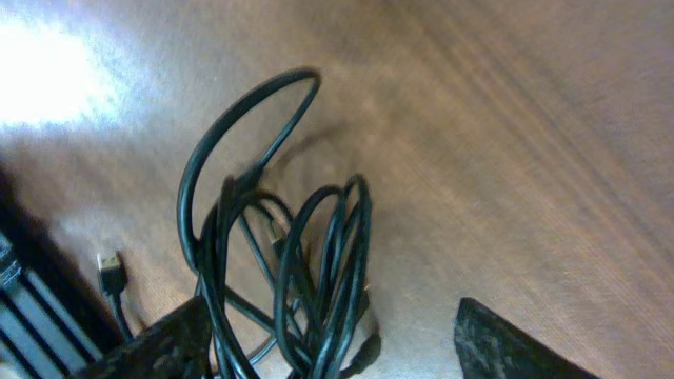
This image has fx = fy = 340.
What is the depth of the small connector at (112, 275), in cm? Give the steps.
True size ≈ 3.2 cm
Edge pixels: (110, 254), (114, 295)
Apparent size = √((114 - 110)² + (295 - 254)²) = 41 px
Distance from the camera = focal length · true size / apparent size = 340 · 3.2 / 41 = 26.5 cm
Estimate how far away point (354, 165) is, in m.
0.25
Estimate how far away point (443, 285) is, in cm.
24.3
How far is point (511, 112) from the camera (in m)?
0.24
